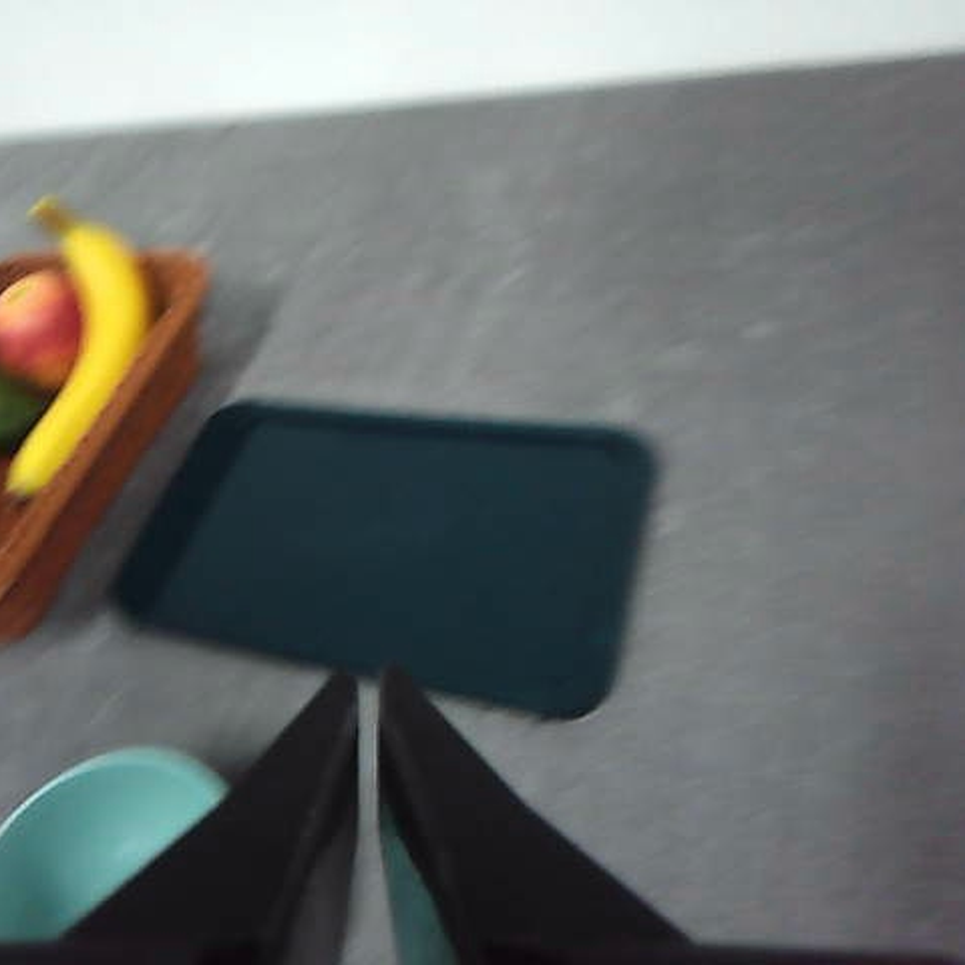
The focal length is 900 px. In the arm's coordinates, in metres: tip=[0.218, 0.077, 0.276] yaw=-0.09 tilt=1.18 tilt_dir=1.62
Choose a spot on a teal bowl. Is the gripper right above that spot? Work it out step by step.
Teal bowl: at (91, 829)
Where the gripper would land: below the picture
Gap right in the picture ~ -0.195 m
Gap up in the picture ~ 0.102 m
Picture right, in the arm's axes = (cos(yaw), sin(yaw)) = (cos(-0.09), sin(-0.09)) = (0.996, -0.090)
Picture up, in the arm's axes = (-sin(yaw), cos(yaw)) = (0.090, 0.996)
Move = gap right * picture right + gap up * picture up = -0.195 * (0.996, -0.090) + 0.102 * (0.090, 0.996) = (-0.185, 0.119) m
Goal = tip + move = (0.218, 0.077) + (-0.185, 0.119) = (0.033, 0.196) m
Distance to move = sqrt((-0.185)**2 + 0.119**2) = 0.220 m
Lined up (within 0.02 m)? 0.220 >= 0.02, so no
